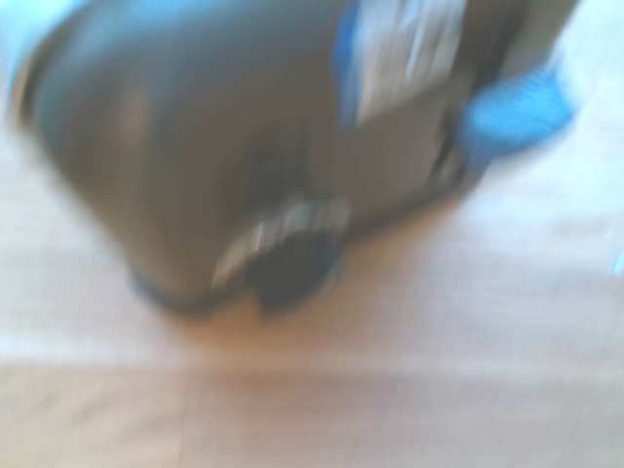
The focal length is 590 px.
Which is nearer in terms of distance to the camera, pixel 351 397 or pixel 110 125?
pixel 110 125

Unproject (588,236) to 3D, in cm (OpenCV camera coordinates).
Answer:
(12.9, 0.4, 28.0)

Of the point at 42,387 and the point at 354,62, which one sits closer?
the point at 354,62

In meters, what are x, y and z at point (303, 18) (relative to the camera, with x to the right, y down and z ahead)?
(-0.002, -0.045, 0.126)

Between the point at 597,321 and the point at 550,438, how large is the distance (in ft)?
0.186

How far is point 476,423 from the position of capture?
262 millimetres

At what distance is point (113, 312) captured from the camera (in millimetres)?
268

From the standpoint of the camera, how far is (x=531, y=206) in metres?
0.283

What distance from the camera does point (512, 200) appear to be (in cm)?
28.4

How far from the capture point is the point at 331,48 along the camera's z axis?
5.23 inches

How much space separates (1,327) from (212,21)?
20.3cm

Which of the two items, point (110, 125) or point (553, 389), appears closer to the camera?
point (110, 125)

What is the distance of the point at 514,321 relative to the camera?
0.890ft

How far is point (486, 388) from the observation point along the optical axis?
26.5 cm

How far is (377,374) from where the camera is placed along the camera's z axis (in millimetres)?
265

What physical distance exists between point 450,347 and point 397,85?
0.148 m

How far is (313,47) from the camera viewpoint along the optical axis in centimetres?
13.1

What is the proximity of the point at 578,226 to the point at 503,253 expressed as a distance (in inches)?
1.50

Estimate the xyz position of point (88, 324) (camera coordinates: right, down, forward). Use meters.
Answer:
(-0.100, 0.043, 0.266)

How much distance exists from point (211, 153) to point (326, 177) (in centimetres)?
5.5

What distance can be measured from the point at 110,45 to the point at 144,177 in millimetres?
33
